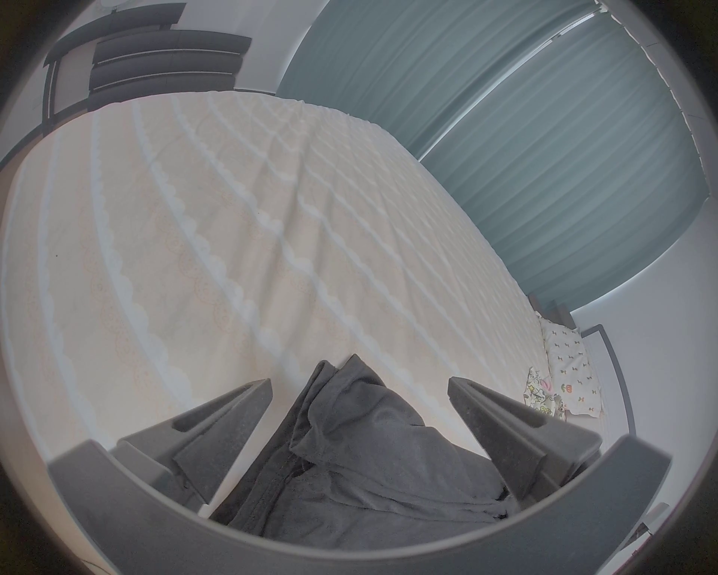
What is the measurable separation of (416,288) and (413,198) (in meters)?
0.343

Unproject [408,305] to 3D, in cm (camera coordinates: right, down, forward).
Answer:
(7.4, 2.6, 27.4)

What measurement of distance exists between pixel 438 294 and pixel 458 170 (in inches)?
49.98

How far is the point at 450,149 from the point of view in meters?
1.075

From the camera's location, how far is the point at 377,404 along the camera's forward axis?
16.5 cm

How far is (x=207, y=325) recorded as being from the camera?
12.5 centimetres

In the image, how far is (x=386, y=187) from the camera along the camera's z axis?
445mm

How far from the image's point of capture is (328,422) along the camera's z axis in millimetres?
133

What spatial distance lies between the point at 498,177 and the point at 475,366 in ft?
4.458

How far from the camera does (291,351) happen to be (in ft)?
0.508

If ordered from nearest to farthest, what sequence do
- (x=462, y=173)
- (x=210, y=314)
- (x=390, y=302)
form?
(x=210, y=314)
(x=390, y=302)
(x=462, y=173)

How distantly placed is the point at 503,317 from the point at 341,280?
0.593 metres

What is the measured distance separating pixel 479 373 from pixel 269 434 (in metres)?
0.353

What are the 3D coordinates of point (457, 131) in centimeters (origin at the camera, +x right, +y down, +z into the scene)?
(66.2, -103.8, 98.6)

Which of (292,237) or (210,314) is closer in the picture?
(210,314)

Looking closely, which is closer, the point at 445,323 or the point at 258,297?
the point at 258,297

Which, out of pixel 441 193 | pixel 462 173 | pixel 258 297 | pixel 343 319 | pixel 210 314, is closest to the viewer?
pixel 210 314

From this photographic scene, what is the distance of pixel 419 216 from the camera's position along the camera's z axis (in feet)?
1.547

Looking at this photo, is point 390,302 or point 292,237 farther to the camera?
point 390,302

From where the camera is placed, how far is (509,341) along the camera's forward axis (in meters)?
0.480

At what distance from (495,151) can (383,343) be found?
1.485 m

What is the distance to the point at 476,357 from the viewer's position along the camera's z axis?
1.061ft

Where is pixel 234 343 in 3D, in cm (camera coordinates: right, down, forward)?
(-9.5, 4.3, 13.1)
